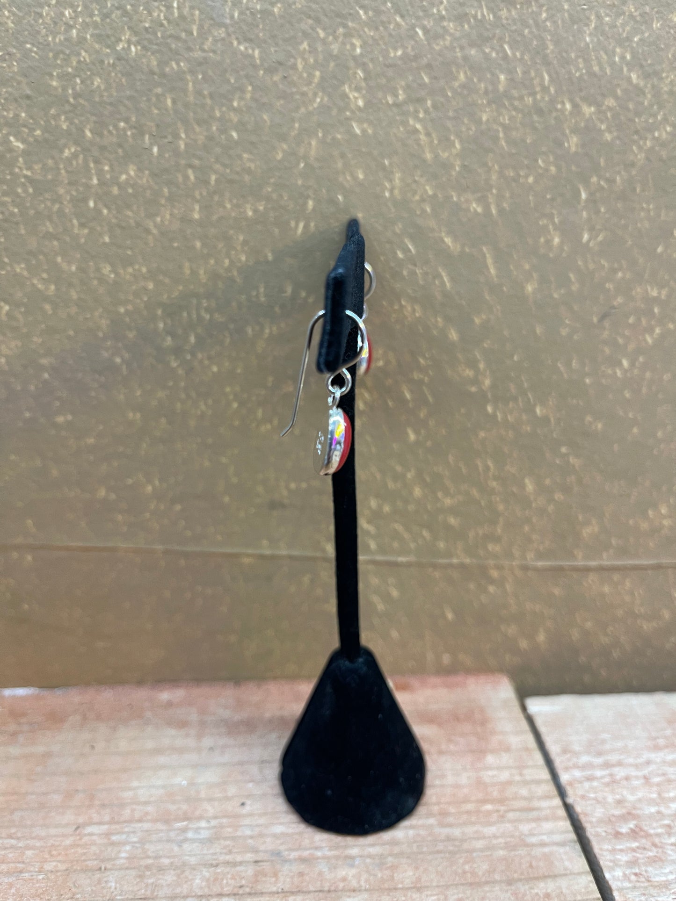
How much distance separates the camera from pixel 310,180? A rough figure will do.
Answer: Roughly 19 cm.
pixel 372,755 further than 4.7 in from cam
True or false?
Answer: True.
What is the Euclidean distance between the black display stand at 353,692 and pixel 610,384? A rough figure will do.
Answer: 10 cm or so.
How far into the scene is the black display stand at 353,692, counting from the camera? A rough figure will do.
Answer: Maybe 19 cm.
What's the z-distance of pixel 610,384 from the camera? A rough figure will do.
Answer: Roughly 21 cm.
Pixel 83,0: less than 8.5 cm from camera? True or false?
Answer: False.
